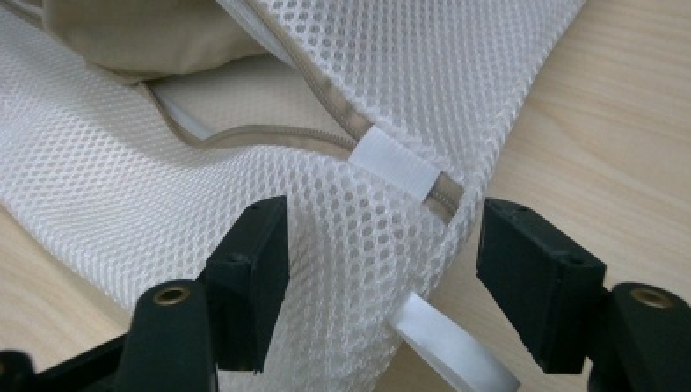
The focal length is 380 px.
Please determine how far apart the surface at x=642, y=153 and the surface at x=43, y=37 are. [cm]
30.4 cm.
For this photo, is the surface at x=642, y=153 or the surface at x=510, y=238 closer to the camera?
The surface at x=510, y=238.
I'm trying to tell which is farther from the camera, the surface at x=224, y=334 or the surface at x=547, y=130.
The surface at x=547, y=130.
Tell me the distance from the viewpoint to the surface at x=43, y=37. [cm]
20.8 cm.
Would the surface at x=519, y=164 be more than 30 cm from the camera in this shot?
No.
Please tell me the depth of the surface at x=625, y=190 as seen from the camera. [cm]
15.7 cm.
